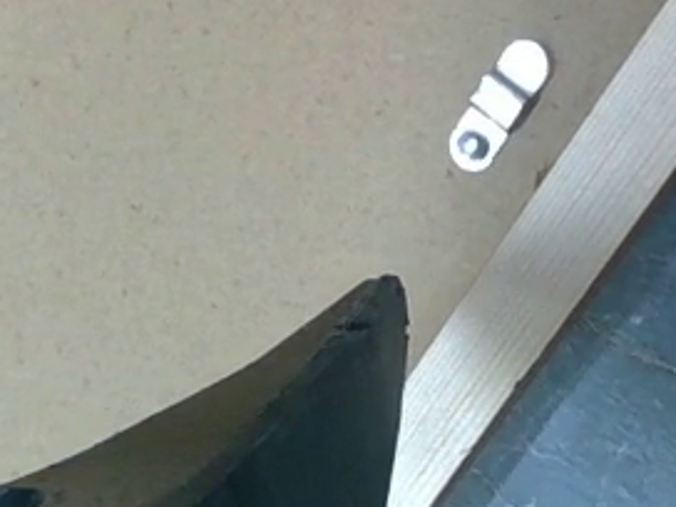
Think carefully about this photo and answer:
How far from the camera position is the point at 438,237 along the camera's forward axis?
0.580ft

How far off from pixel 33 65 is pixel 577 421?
0.377 feet

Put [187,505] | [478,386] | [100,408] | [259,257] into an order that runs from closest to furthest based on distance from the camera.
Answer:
[187,505] < [478,386] < [259,257] < [100,408]

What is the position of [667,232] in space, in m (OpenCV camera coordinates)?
(0.053, -0.003, 0.169)

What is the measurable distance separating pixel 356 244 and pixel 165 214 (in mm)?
37

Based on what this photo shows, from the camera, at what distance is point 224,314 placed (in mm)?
199

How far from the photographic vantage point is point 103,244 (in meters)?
0.207

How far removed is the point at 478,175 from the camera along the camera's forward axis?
17.1 cm

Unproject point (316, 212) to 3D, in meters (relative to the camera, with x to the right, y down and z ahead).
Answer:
(-0.003, -0.007, 0.186)

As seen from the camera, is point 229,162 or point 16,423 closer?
point 229,162

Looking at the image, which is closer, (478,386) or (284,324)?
(478,386)

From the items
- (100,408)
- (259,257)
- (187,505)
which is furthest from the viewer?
(100,408)

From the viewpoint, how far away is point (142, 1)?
192 millimetres

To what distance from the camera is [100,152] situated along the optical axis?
20.3 cm

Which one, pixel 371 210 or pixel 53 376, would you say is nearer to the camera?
pixel 371 210

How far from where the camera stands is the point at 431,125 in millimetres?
173

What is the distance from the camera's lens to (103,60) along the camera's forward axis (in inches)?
7.82

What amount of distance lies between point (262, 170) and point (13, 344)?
0.065 metres

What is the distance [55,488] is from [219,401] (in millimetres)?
21

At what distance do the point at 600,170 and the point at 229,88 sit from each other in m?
0.067

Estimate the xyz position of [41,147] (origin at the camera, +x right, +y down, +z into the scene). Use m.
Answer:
(-0.051, -0.019, 0.209)

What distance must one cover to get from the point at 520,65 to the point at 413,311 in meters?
0.046

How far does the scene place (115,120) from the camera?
200 millimetres
